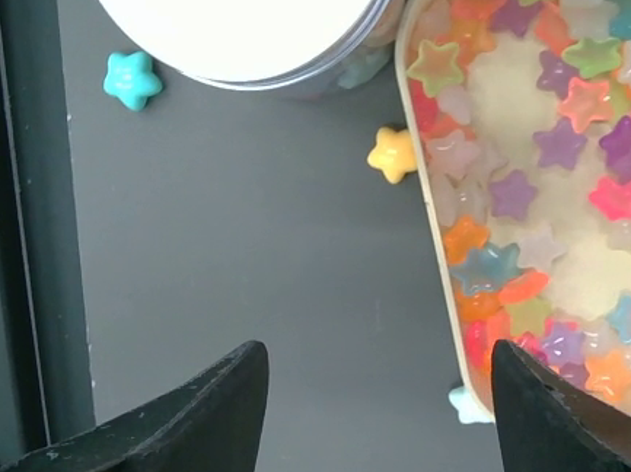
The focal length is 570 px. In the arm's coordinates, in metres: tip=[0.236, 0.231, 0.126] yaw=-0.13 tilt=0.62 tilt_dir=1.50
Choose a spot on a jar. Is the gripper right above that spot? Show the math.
Jar: at (284, 9)
Going straight down, the gripper lands at: (393, 257)
Gap right in the picture ≈ -0.024 m
Gap up in the picture ≈ 0.087 m
Picture right, in the arm's axes = (cos(yaw), sin(yaw)) = (cos(-0.13), sin(-0.13)) = (0.992, -0.130)
Picture up, in the arm's axes = (-sin(yaw), cos(yaw)) = (0.130, 0.992)
Move = gap right · picture right + gap up · picture up = -0.024 · (0.992, -0.130) + 0.087 · (0.130, 0.992) = (-0.012, 0.089) m
Target = tip + move = (0.236, 0.231) + (-0.012, 0.089) = (0.224, 0.320) m
Length of the move = √((-0.012)² + 0.089²) = 0.090 m
Lined up (within 0.02 m)? 0.090 ≥ 0.02, so no
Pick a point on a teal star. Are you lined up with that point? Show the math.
Teal star: at (133, 82)
Going straight down, the gripper lands at: (393, 257)
Gap right in the picture ≈ -0.110 m
Gap up in the picture ≈ 0.076 m
Picture right, in the arm's axes = (cos(yaw), sin(yaw)) = (cos(-0.13), sin(-0.13)) = (0.992, -0.130)
Picture up, in the arm's axes = (-sin(yaw), cos(yaw)) = (0.130, 0.992)
Move = gap right · picture right + gap up · picture up = -0.110 · (0.992, -0.130) + 0.076 · (0.130, 0.992) = (-0.099, 0.090) m
Target = tip + move = (0.236, 0.231) + (-0.099, 0.090) = (0.137, 0.321) m
Length of the move = √((-0.099)² + 0.090²) = 0.134 m
Lined up (within 0.02 m)? 0.134 ≥ 0.02, so no
